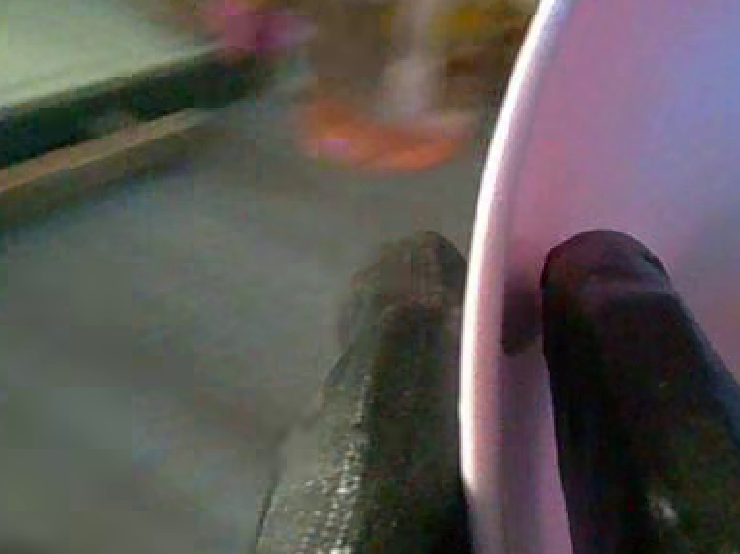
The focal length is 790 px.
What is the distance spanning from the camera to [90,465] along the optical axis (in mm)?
213

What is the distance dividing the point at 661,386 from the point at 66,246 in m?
0.250

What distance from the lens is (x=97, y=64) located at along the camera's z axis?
359 mm

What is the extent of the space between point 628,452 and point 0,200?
0.262 meters

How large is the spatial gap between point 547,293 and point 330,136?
0.242 metres

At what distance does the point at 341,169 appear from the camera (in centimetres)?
32.0

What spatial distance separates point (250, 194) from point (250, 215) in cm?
1.4

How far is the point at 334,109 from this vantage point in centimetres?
30.6

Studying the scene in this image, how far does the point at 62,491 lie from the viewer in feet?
0.678

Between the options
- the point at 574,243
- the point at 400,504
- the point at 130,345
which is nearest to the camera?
the point at 400,504

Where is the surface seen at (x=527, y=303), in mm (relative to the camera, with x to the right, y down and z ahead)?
(18, 3, 87)

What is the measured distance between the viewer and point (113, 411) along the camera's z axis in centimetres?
22.8

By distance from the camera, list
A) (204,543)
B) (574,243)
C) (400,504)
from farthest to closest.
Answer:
(204,543)
(574,243)
(400,504)

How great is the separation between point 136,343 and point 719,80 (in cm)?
19.5

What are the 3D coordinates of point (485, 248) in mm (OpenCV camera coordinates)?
(11, -3, 71)

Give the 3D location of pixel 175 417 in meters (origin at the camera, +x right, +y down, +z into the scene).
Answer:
(-0.054, 0.039, 0.228)

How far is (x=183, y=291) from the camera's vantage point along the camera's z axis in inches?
10.63

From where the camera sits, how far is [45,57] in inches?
14.10

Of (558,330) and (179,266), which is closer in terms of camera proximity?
(558,330)

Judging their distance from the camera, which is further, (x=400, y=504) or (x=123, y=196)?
(x=123, y=196)

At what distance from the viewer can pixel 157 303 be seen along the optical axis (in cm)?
26.4

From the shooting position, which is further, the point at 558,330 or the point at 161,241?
the point at 161,241
